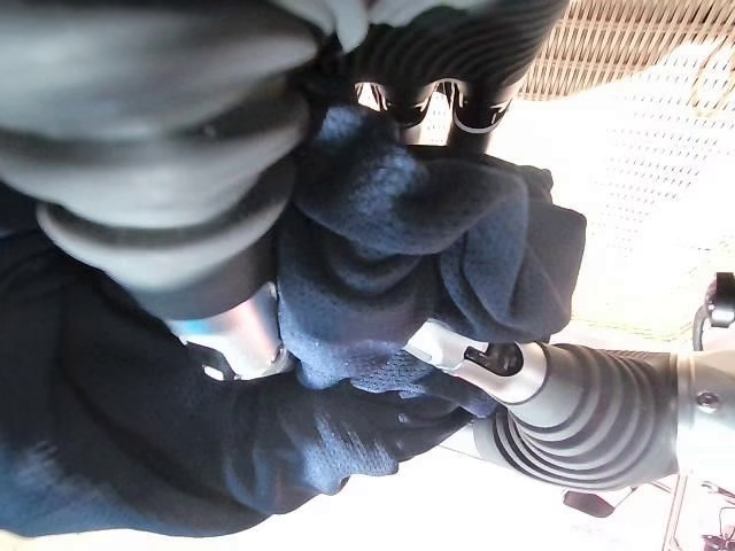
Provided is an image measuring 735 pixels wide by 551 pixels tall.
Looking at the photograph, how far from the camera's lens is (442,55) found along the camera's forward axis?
0.225ft

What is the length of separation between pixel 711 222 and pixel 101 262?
0.459 meters

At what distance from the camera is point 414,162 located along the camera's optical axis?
0.073 metres

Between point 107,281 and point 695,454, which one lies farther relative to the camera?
point 695,454

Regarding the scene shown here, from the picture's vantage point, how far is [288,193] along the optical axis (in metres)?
0.068

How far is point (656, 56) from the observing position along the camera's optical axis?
0.842 feet

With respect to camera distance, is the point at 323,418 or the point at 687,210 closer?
the point at 323,418

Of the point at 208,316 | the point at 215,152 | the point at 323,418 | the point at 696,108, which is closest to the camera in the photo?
the point at 215,152

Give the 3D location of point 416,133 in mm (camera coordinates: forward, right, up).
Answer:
(110, 20, 48)

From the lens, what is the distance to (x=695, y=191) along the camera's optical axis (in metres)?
0.314

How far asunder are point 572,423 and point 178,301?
0.153 meters

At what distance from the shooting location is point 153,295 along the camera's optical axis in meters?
0.072

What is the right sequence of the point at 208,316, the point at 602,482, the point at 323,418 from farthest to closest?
the point at 602,482, the point at 323,418, the point at 208,316

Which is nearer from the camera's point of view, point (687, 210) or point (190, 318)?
point (190, 318)

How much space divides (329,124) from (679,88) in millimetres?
334

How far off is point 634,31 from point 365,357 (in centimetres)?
33.1

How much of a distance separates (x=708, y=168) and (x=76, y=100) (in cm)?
42.1

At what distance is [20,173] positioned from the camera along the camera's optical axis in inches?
1.89

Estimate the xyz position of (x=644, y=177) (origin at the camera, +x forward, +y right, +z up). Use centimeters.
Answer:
(32.7, 26.6, 10.4)

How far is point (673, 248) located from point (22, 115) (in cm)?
48.8

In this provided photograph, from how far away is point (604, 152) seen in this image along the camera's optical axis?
32.8 cm

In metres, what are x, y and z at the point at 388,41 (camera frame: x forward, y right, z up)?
(0.065, 0.007, 0.045)

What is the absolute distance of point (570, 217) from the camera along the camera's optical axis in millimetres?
101
